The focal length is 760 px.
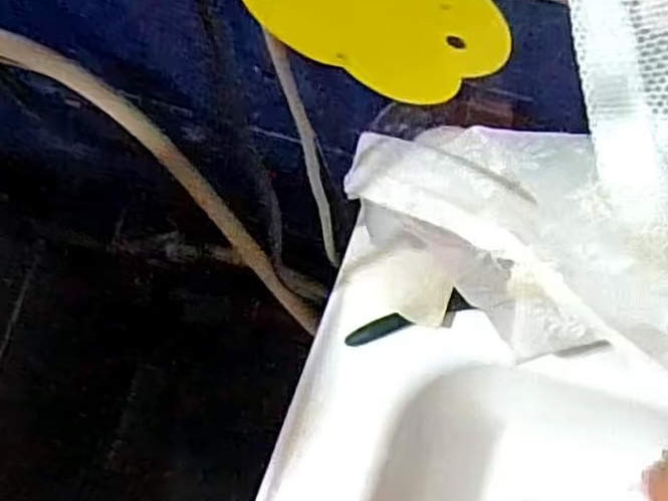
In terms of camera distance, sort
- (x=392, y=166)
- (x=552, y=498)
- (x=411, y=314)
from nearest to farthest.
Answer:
(x=392, y=166) → (x=411, y=314) → (x=552, y=498)

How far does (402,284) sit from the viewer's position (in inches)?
21.88

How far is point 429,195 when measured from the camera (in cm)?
45.2

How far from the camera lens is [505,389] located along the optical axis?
0.65m

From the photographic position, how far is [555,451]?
24.85 inches

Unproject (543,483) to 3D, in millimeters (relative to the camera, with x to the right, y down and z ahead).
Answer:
(182, 203, 626)

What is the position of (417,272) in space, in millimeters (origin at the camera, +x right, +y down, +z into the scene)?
(62, 16, 551)

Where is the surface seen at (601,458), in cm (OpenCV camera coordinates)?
(23.2, 18.2, 62.3)

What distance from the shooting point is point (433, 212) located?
1.487ft

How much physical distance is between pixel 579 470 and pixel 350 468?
0.733ft

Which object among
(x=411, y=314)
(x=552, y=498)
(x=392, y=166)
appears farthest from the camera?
(x=552, y=498)

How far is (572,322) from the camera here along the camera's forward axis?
41.7 centimetres

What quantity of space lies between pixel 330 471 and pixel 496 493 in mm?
179

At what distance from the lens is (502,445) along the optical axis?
64.0 centimetres

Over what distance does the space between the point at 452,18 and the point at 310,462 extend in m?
0.40

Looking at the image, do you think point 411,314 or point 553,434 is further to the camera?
point 553,434

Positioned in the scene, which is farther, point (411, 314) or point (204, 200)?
point (204, 200)

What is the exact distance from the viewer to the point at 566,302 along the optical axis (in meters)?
0.42

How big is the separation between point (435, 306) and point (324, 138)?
0.18 m

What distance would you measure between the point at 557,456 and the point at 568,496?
3.5 cm

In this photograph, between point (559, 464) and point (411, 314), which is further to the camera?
point (559, 464)

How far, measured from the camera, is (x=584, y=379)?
1.720ft

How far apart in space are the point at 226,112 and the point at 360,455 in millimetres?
315
